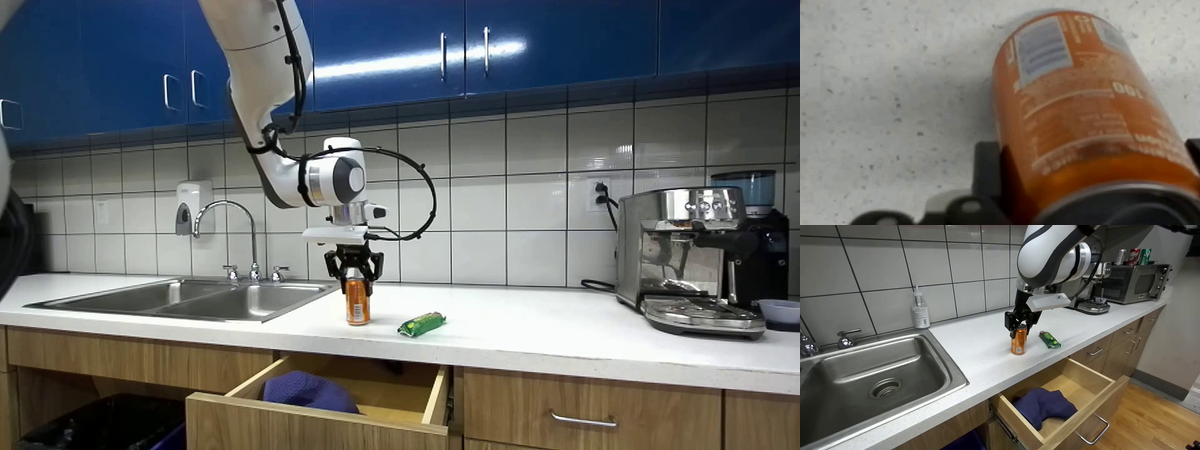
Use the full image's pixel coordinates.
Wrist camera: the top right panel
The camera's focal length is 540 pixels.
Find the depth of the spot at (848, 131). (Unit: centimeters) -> 23.7
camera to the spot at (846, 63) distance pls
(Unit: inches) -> 8.7
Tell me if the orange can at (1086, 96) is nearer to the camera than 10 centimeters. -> Nope.
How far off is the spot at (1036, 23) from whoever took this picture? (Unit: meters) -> 0.203
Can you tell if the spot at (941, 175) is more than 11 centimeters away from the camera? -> Yep.
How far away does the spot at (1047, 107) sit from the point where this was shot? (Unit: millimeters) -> 156
